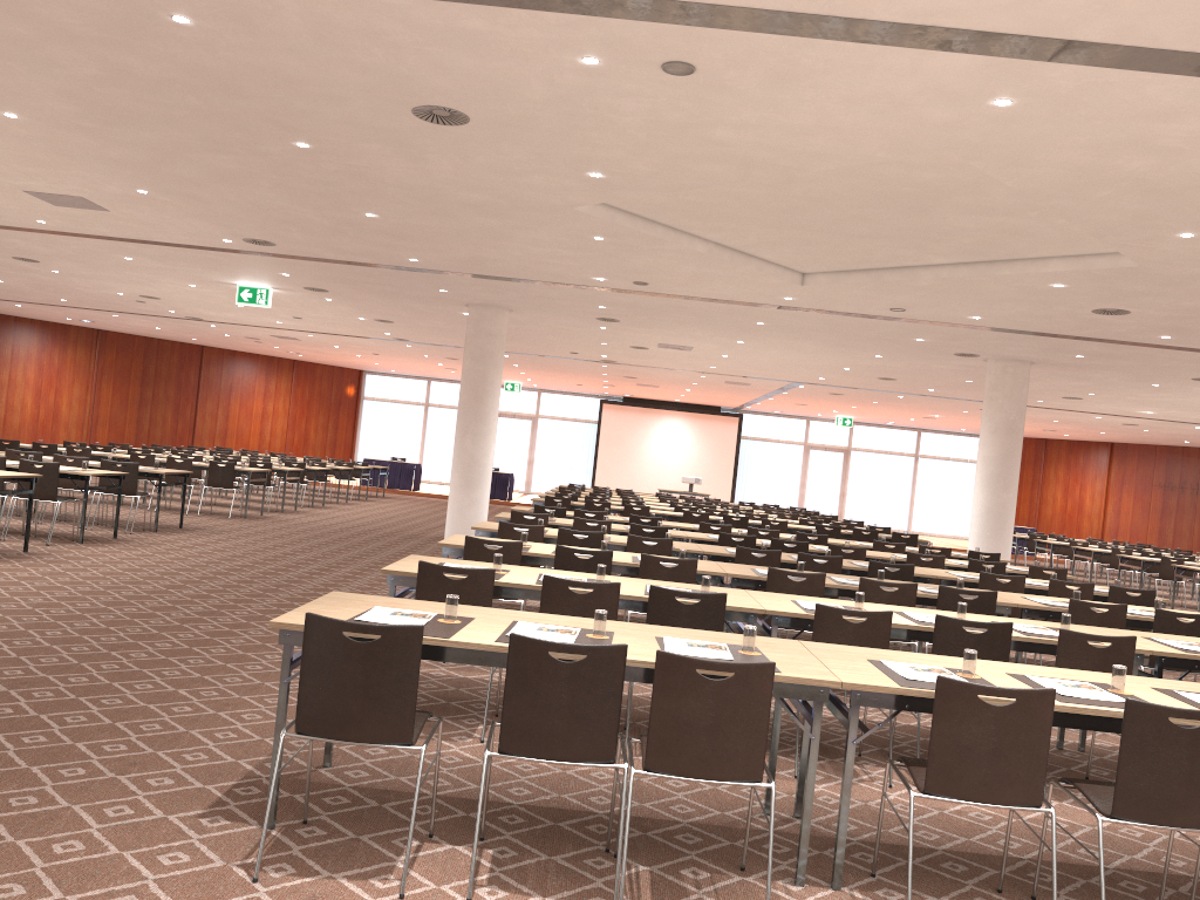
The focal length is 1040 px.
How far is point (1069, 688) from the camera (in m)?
4.454
